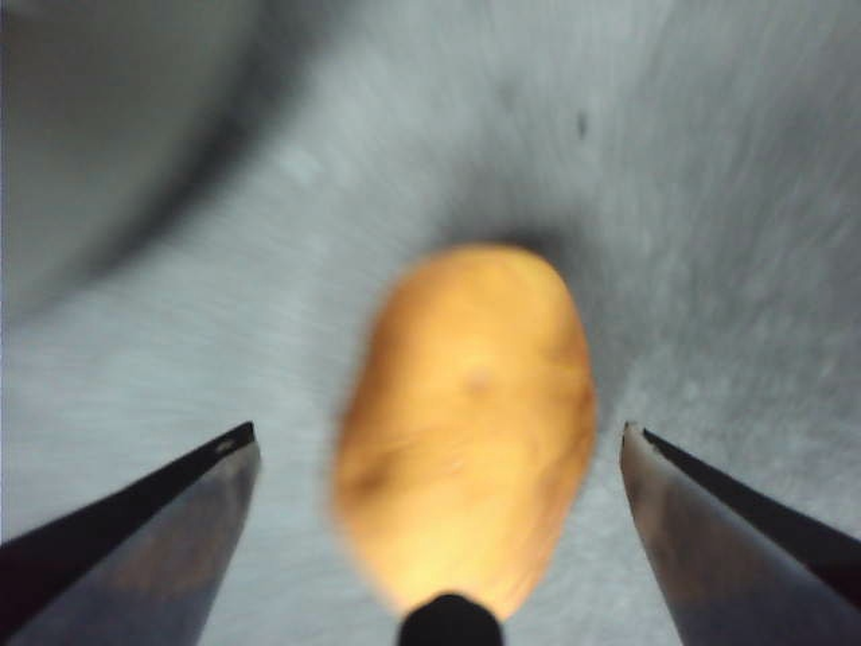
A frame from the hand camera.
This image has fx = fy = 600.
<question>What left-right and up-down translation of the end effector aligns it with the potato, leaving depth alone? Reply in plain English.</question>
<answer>Correction is 0.2 inches to the right and 0.1 inches down.</answer>
